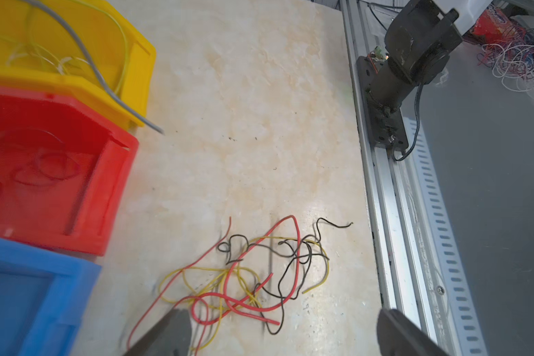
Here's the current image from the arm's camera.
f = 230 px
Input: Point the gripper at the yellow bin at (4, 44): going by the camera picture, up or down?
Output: up
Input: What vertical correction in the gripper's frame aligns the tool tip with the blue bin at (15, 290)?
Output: 7.6 centimeters down
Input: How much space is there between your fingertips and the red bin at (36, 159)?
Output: 30.1 centimeters
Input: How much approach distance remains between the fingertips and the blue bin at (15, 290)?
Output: 7.6 centimeters
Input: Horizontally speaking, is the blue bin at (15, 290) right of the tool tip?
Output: no
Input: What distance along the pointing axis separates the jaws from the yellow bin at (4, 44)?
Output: 24.2 centimeters
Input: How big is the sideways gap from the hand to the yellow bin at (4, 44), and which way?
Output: 31.2 centimeters left
